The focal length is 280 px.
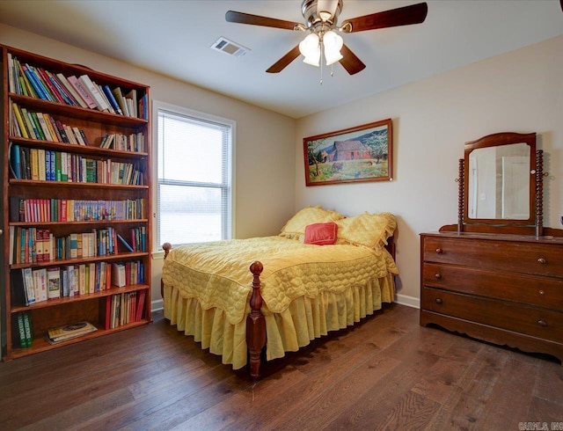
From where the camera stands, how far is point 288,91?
334 cm

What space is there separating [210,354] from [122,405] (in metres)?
0.65

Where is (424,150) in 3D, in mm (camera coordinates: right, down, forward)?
(1557, -704, 3047)

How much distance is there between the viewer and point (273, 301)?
1.80 metres

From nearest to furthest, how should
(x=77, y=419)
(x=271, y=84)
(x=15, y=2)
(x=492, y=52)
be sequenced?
(x=77, y=419) → (x=15, y=2) → (x=492, y=52) → (x=271, y=84)

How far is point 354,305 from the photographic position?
2.57 metres

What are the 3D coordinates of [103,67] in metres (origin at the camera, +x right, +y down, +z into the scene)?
(-1.67, -1.39, 2.63)

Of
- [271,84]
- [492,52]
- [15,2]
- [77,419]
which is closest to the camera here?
[77,419]

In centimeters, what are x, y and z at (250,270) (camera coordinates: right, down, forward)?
(-20, 35, 180)

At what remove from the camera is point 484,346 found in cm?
220

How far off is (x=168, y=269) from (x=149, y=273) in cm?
17

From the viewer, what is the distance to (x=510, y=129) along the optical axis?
8.27 feet

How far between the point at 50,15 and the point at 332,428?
326cm

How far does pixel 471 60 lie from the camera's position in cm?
265

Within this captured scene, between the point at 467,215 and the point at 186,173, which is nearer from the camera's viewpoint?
the point at 467,215

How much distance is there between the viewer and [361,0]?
188cm

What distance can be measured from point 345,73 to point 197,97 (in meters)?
1.68

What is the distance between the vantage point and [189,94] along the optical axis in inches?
126

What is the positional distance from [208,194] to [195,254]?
1.17m

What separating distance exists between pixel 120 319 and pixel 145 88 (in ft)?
6.99

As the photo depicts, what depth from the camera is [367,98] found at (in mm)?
3506

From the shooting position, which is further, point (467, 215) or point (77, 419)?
point (467, 215)

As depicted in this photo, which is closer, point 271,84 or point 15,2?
point 15,2
